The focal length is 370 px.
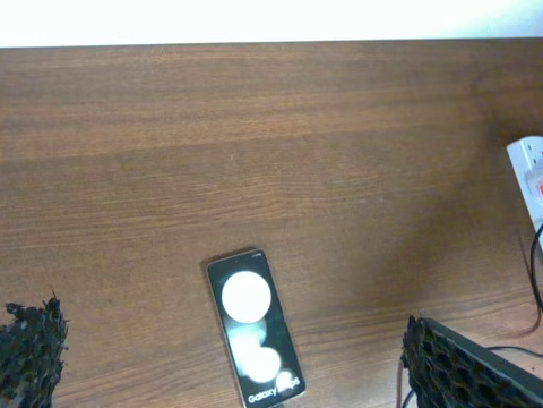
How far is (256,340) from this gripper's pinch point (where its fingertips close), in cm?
33.6

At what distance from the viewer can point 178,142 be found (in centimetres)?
44.8

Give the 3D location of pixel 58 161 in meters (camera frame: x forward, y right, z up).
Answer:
(0.402, -0.245, 0.049)

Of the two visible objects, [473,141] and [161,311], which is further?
[473,141]

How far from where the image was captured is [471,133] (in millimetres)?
584

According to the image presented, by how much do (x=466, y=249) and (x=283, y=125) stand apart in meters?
0.30

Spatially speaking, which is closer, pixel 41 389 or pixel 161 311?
pixel 41 389

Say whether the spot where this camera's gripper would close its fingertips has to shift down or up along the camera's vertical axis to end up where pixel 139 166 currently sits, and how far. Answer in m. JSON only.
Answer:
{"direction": "up", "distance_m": 0.079}

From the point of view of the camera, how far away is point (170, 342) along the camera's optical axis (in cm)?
38.6

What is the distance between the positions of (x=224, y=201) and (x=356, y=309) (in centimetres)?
20.8

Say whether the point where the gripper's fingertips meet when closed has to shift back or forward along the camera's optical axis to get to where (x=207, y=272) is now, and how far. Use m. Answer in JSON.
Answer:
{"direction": "forward", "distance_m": 0.321}

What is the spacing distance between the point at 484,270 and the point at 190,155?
425 millimetres

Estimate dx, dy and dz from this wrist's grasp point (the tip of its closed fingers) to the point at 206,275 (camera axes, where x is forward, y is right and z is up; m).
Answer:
(0.321, -0.066, -0.048)

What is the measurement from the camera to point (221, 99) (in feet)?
1.58

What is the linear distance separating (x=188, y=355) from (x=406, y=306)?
0.28 meters

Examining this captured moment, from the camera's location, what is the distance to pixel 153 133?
44.2cm

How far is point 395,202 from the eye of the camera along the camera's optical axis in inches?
20.17

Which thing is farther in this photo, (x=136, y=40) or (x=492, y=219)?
(x=492, y=219)

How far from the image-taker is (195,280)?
41.1 centimetres

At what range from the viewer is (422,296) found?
486mm

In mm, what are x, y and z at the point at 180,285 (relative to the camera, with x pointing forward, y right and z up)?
(405, -103, -91)

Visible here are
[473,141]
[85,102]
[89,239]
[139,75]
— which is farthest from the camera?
[473,141]

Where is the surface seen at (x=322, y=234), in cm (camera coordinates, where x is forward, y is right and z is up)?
(47.0, 6.3, -3.8)

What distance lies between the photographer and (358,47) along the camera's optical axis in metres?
0.57

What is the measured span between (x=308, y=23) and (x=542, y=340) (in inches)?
20.98

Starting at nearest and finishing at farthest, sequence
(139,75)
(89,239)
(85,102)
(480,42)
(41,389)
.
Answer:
(41,389)
(89,239)
(85,102)
(139,75)
(480,42)

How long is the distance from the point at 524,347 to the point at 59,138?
2.120 feet
